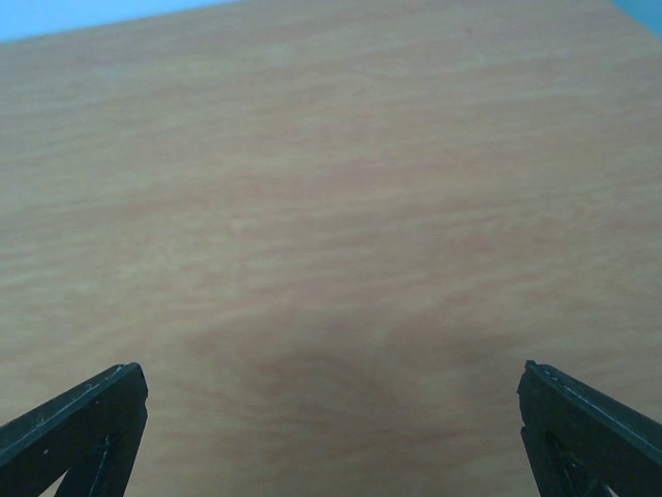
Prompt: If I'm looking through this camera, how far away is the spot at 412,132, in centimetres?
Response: 23.1 cm

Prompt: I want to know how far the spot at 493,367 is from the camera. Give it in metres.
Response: 0.142 m

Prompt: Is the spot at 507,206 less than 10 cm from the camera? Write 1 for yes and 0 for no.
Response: 0

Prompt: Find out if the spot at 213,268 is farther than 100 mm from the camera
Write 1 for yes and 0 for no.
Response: 1

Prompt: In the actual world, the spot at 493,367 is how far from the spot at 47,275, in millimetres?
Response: 201 mm

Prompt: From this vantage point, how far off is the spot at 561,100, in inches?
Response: 9.2 in

